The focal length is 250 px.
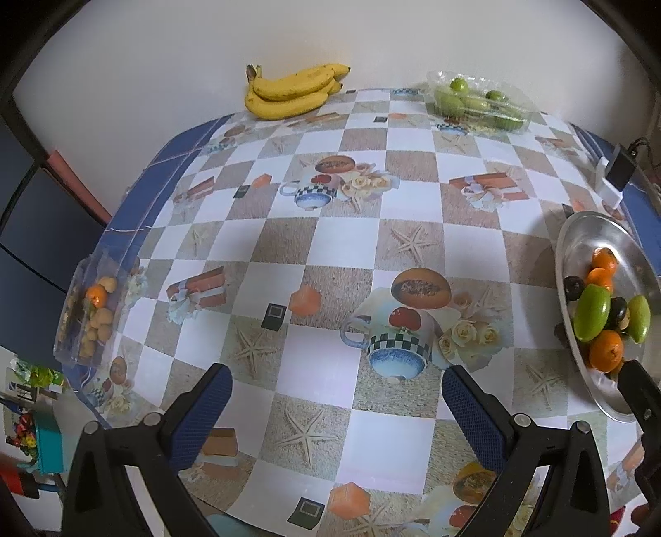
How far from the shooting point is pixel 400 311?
0.209 metres

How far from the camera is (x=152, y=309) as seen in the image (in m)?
0.270

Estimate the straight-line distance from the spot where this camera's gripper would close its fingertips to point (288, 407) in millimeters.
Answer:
95

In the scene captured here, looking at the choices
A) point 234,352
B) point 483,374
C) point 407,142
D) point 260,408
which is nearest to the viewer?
point 483,374

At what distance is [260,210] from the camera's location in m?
0.297

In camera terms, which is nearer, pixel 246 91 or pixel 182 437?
pixel 182 437

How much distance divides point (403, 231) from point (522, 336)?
0.154 meters

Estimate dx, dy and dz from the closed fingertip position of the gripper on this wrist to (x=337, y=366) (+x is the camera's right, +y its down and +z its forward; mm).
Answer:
(2, 27, 69)

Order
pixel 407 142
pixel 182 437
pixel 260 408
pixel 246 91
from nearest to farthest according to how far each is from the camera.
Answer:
pixel 182 437 < pixel 260 408 < pixel 407 142 < pixel 246 91

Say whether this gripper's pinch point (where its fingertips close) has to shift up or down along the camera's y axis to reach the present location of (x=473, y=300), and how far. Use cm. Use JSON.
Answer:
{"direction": "up", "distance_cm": 2.7}

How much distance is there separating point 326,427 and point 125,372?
0.276 m

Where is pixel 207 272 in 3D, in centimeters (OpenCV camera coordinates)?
(-15.1, -2.1, 27.3)

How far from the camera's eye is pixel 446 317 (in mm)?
197

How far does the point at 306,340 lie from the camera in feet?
0.701

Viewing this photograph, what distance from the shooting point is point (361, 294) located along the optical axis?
22.3 cm

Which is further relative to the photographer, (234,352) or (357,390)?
(234,352)

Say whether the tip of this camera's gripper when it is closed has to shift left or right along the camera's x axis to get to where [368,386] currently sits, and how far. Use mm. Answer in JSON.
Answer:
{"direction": "right", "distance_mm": 27}

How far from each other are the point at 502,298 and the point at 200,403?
23.3 cm

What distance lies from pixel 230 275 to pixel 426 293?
0.666 feet

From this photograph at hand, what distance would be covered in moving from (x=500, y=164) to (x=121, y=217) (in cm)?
73.7

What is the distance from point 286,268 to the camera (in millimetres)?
251

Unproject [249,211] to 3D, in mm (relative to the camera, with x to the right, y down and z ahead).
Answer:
(-109, -101, 301)

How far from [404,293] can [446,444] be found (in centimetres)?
13.3

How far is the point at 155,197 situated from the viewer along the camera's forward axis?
398 mm

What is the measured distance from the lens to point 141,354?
245mm

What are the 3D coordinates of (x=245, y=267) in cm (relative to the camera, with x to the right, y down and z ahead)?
(-9.7, -2.5, 26.3)

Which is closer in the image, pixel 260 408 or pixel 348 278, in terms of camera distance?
pixel 260 408
